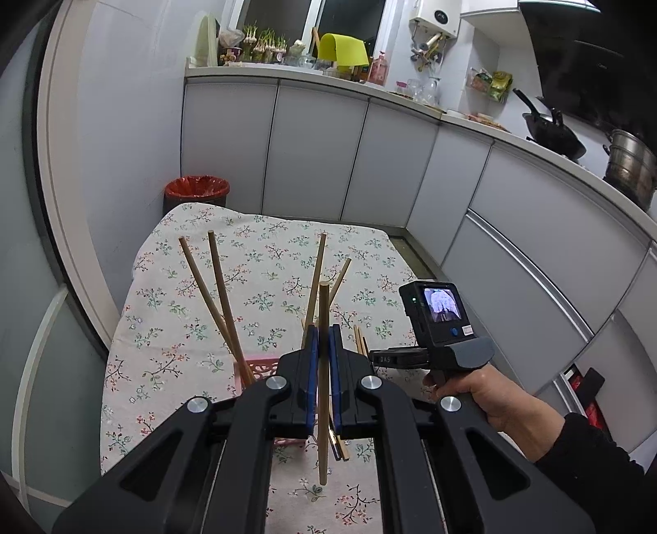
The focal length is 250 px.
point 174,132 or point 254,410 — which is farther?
point 174,132

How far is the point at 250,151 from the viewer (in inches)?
38.45

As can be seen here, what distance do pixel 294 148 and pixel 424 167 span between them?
67.9 cm

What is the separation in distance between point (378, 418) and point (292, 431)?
0.026 metres

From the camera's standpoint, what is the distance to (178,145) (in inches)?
33.61

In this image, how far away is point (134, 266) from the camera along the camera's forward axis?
38.5 cm

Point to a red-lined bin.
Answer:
(197, 191)

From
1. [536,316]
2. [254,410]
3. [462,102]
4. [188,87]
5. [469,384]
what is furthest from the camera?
[462,102]

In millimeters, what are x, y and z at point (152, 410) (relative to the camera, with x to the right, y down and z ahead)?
(-219, 178, 232)

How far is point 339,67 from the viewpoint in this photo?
1.107 m

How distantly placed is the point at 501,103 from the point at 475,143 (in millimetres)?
773

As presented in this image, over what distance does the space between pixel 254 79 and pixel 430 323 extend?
106.3cm

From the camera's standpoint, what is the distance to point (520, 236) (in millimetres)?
677

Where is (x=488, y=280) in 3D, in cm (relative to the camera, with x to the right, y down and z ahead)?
(63.6, 3.5, 83.2)

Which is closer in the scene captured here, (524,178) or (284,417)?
(284,417)

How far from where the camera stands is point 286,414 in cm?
6.7

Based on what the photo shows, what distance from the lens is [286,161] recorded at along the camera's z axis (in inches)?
41.14

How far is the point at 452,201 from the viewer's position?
101.9 cm
